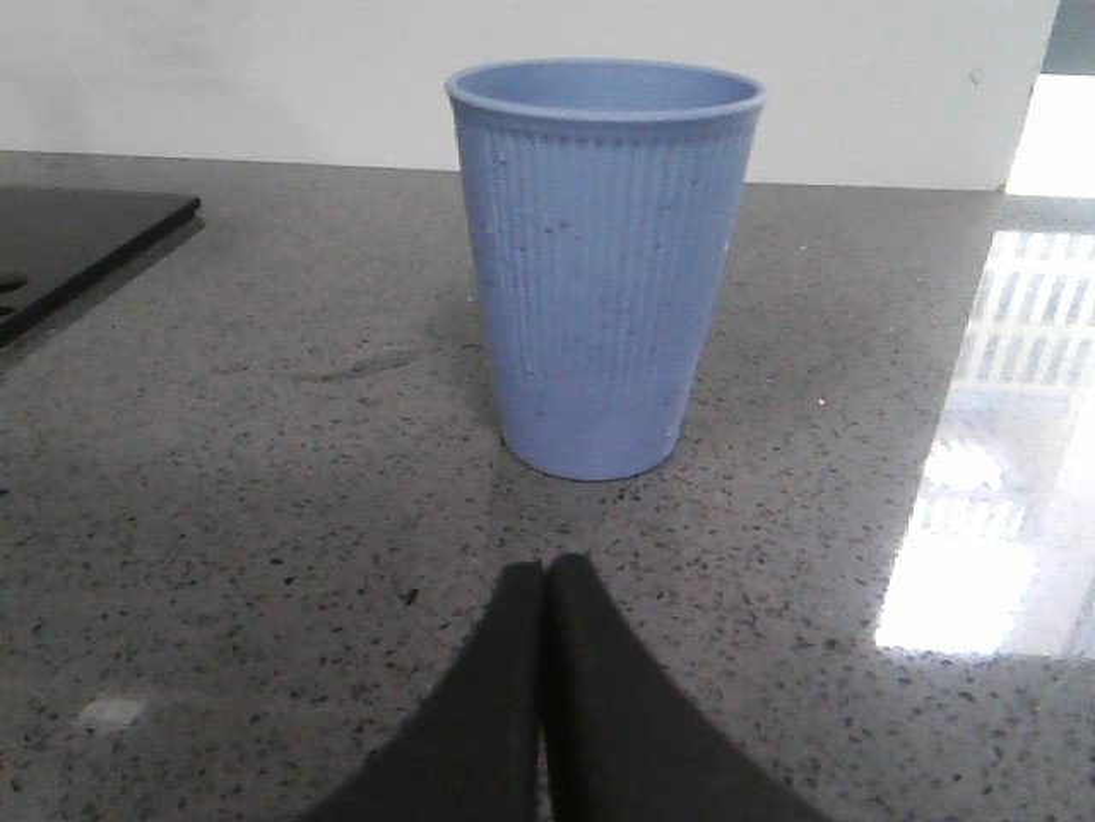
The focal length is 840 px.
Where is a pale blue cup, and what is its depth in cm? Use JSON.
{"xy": [603, 268], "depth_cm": 20.6}
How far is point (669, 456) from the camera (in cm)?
26.3
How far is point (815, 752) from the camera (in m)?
0.170
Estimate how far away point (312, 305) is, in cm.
36.0
